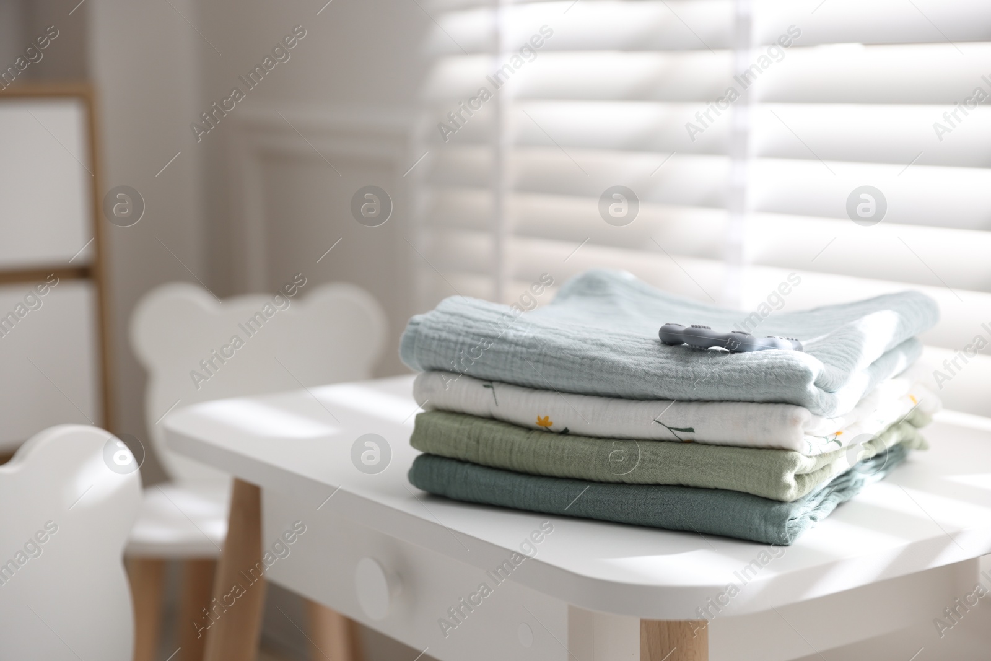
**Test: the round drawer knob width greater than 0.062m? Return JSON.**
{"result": false}

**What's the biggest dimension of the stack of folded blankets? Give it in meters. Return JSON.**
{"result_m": 0.304}

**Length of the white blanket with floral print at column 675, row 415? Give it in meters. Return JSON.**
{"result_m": 0.299}

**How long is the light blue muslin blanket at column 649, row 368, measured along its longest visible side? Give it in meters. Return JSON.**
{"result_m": 0.309}

